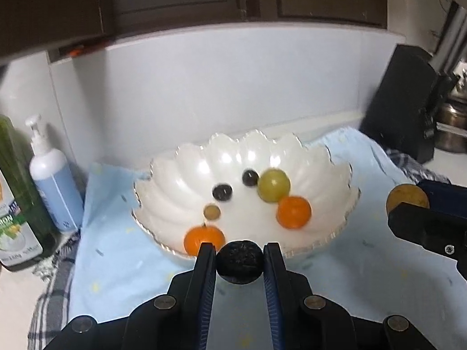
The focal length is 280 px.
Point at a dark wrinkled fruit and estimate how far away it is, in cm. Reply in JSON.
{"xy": [238, 261], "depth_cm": 11.8}
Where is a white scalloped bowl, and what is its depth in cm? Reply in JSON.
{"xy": [176, 194], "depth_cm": 40.6}
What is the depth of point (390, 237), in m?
0.324
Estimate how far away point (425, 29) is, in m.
0.536
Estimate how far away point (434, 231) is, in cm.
9.9
